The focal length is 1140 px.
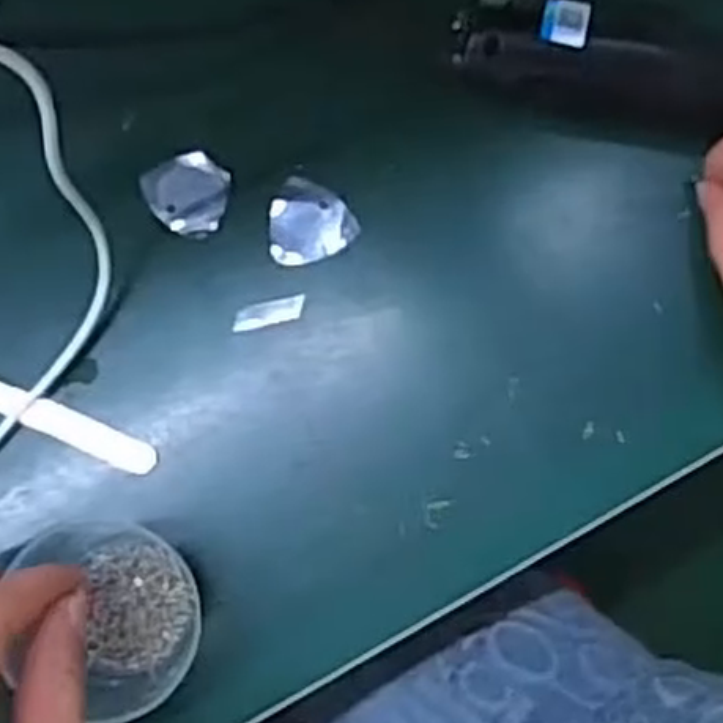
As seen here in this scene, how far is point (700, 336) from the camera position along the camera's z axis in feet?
1.368

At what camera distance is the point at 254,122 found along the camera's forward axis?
0.437 meters

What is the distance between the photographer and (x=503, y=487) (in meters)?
0.419

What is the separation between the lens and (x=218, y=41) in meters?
0.436

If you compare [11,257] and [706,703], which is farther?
[706,703]

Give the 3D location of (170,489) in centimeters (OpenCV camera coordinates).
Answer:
(-6.8, 4.7, 42.7)

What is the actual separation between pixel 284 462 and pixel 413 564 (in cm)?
6.0

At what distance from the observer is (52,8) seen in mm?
432

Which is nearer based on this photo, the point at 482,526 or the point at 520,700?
the point at 482,526

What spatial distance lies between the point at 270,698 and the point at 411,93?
23.0cm

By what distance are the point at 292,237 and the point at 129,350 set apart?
0.238 ft

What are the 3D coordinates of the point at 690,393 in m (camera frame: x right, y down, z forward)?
(0.123, 0.012, 0.415)

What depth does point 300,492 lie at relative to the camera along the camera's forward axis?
0.422 metres

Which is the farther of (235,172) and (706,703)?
(706,703)

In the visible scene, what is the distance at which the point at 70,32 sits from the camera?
0.433 m

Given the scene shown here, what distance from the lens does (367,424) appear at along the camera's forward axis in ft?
1.391

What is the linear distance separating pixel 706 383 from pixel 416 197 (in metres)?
0.129

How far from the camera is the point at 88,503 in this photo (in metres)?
0.427

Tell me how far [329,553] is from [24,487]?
4.41 inches

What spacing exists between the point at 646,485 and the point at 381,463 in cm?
9.8

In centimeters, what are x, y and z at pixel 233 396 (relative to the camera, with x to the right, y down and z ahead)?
(-4.6, 1.3, 42.8)
